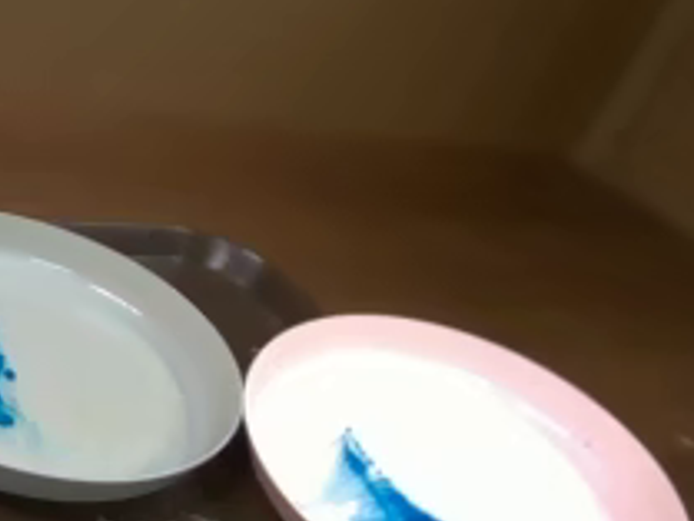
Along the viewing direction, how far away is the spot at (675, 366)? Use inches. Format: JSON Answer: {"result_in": 29.1}
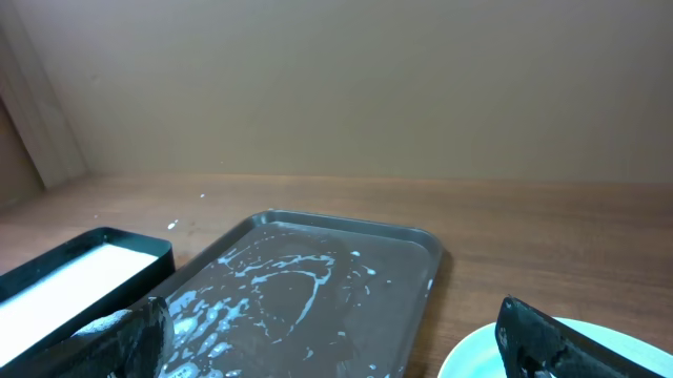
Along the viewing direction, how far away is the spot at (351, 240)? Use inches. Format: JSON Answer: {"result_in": 17.9}
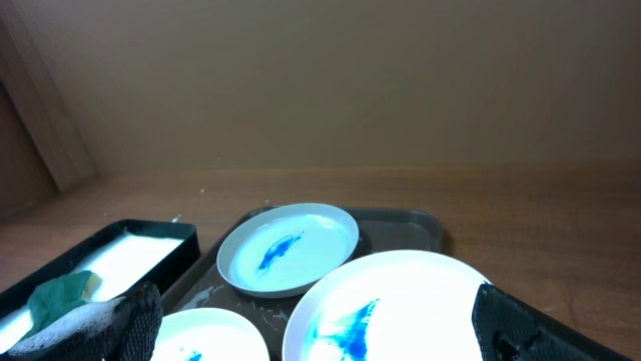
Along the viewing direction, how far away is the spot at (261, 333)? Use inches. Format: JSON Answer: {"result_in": 12.5}
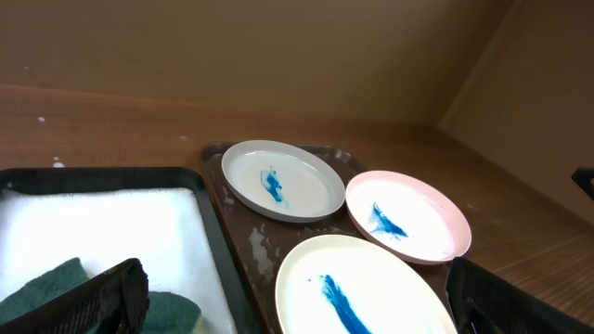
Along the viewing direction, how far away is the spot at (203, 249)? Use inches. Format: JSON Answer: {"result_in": 11.7}
